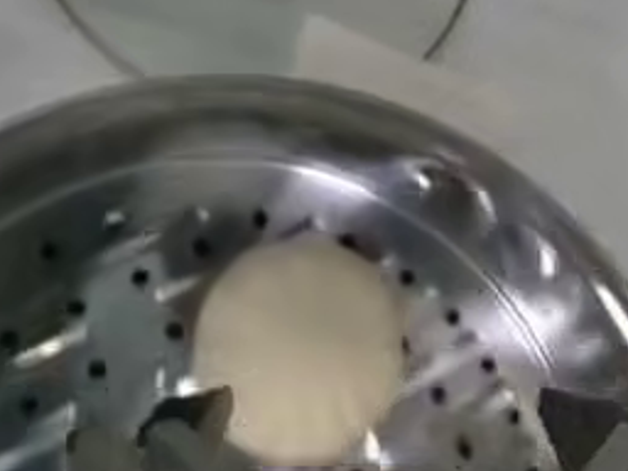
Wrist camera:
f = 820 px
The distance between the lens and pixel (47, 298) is 29 centimeters.
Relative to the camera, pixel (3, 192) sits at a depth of 27 centimeters.
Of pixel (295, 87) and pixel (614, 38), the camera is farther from pixel (614, 38).
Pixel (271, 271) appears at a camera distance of 28 centimeters.
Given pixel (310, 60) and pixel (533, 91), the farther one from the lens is pixel (533, 91).
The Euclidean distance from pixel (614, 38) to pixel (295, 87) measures 37 centimeters.
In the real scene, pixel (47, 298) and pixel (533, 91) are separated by 35 centimeters, point to point.
